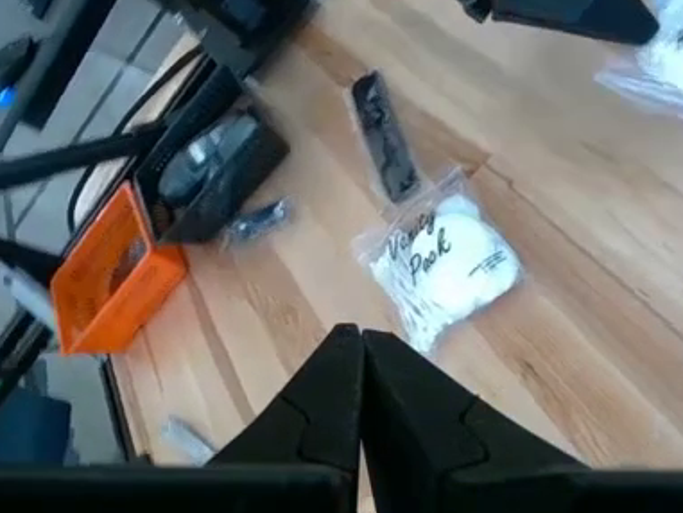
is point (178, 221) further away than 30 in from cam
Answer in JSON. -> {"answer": false}
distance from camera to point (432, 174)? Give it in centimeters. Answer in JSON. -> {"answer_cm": 42}
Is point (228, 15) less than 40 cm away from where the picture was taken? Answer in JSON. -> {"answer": false}
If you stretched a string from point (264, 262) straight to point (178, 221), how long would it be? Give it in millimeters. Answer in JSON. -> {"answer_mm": 87}
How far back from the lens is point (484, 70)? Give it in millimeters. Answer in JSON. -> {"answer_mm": 416}
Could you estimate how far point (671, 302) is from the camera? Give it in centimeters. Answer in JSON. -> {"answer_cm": 30}
